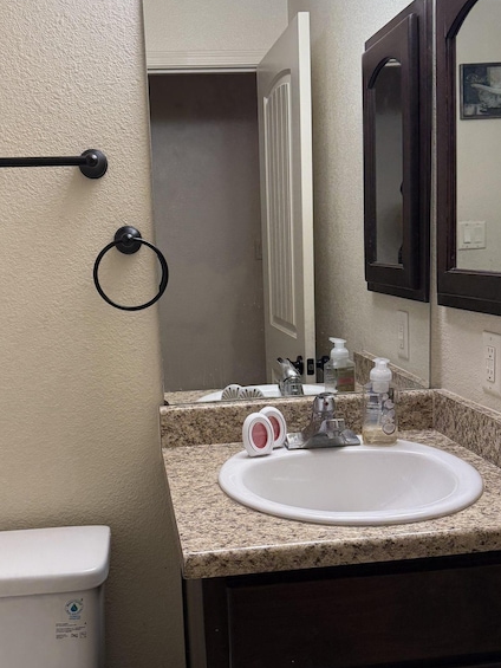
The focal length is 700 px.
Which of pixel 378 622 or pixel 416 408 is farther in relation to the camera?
pixel 416 408

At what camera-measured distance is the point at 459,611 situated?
3.42 ft

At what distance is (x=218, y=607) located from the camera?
3.23 ft

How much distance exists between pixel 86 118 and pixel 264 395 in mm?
697

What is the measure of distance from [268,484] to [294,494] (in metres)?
0.06

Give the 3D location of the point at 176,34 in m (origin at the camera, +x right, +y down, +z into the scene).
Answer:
(-0.15, -0.61, 1.44)

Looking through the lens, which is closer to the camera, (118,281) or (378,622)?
(378,622)

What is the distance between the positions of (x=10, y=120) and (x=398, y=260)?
0.87 metres

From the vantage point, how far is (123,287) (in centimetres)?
148

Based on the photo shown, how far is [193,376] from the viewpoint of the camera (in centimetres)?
152

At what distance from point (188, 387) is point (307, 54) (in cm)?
74

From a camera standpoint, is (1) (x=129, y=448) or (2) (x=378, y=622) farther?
(1) (x=129, y=448)

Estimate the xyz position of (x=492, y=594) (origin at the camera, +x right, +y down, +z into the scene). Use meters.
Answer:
(0.36, 0.39, 1.05)

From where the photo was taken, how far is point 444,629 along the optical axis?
104cm

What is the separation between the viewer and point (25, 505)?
1.50 meters

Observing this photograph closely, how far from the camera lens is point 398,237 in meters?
1.55

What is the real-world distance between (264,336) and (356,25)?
0.68 meters

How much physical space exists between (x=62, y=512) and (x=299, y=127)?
981 mm

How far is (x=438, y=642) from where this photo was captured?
3.42ft

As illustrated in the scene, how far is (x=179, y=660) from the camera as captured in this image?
1.60 m

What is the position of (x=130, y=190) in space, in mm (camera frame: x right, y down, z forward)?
(-254, -302, 1465)
